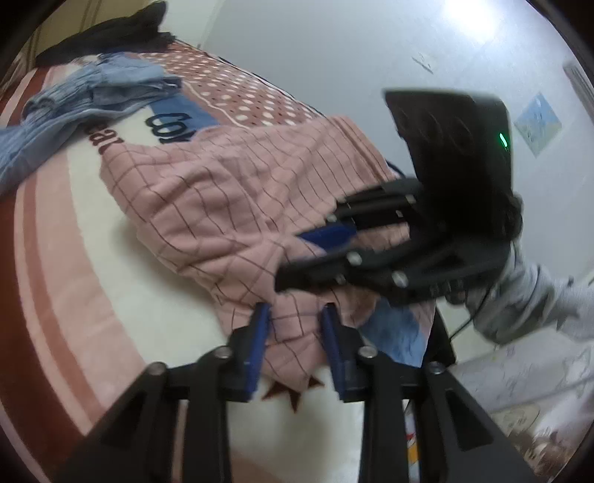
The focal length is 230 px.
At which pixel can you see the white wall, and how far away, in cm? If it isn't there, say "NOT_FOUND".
334,56, 123.5 centimetres
